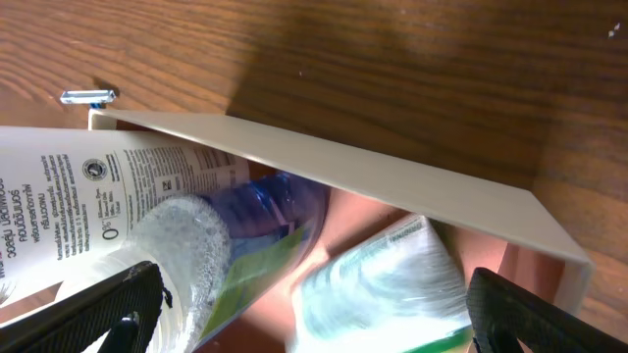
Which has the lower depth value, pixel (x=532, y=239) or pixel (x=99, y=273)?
pixel (x=532, y=239)
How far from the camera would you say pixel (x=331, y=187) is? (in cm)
~19.8 cm
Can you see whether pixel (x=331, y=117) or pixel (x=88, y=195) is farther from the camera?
pixel (x=331, y=117)
